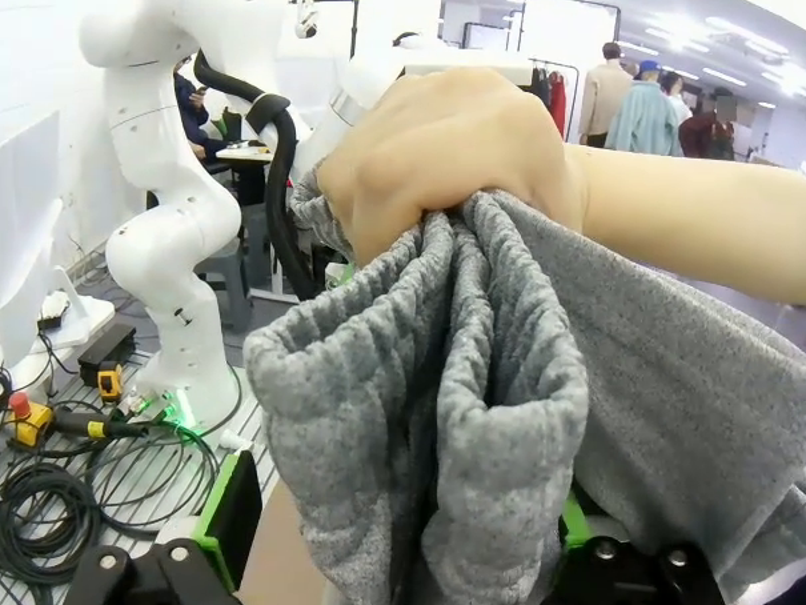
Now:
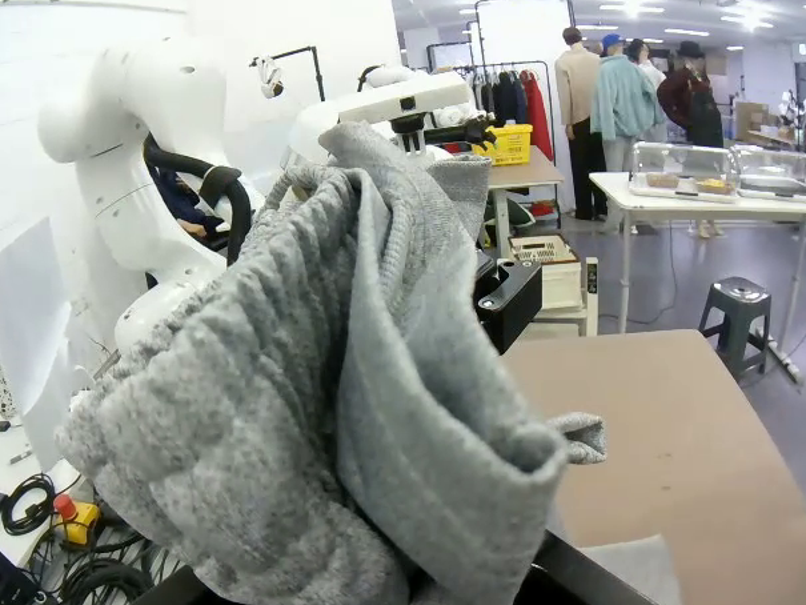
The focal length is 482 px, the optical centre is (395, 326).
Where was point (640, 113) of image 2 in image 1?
[657, 143]
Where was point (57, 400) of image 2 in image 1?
[33, 297]
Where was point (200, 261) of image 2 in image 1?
[206, 192]
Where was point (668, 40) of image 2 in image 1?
[703, 79]
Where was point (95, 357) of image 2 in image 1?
[70, 256]
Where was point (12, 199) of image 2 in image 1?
[23, 83]
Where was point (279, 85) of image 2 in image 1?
[312, 28]
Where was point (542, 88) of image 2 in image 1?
[568, 93]
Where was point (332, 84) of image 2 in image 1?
[364, 40]
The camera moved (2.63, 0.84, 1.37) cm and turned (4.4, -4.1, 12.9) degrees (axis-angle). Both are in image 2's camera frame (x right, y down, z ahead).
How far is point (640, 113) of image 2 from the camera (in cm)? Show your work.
In image 1: (657, 143)
Lens distortion: too large to triangulate
Depth ≈ 324.4 cm
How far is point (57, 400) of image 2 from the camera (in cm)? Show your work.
In image 1: (33, 297)
Lens distortion: too large to triangulate
Depth ≈ 73.5 cm
